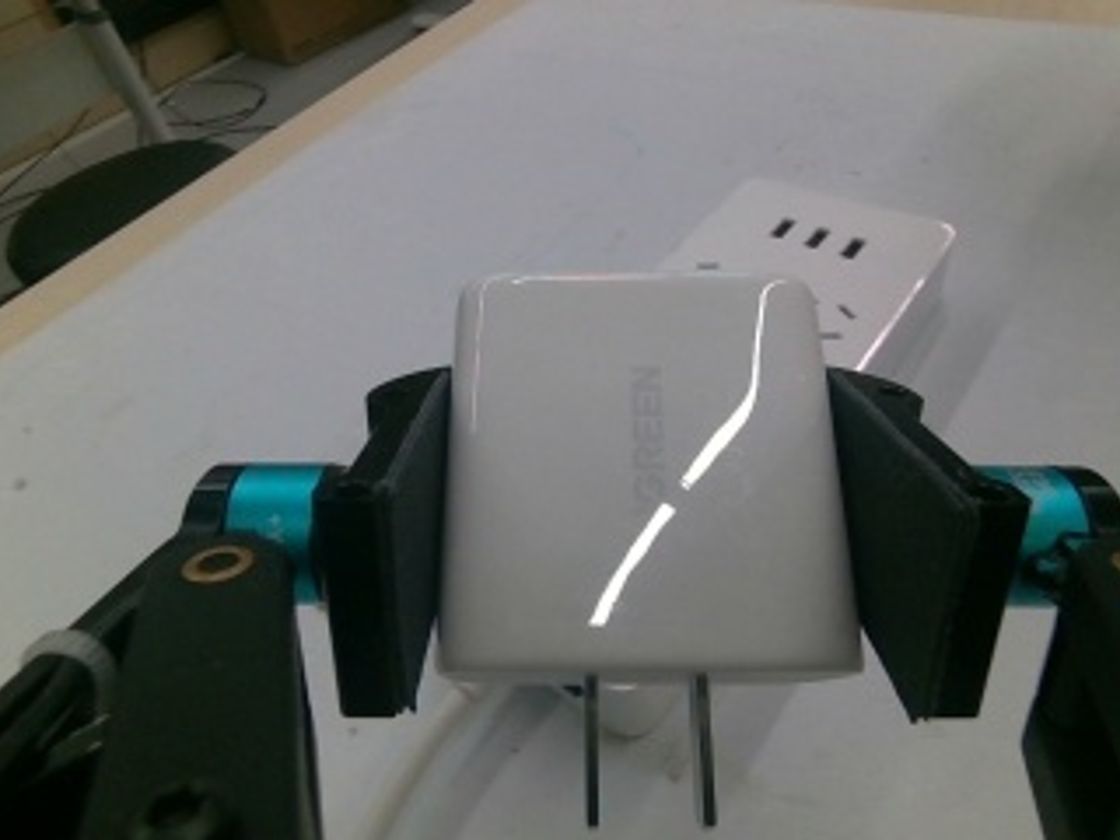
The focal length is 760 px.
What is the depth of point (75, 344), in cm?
35.9
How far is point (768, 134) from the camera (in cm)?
41.0
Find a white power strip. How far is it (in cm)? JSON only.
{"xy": [869, 253], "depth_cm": 27.6}
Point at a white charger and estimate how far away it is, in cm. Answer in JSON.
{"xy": [645, 565], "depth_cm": 8.8}
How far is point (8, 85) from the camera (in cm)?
157.6
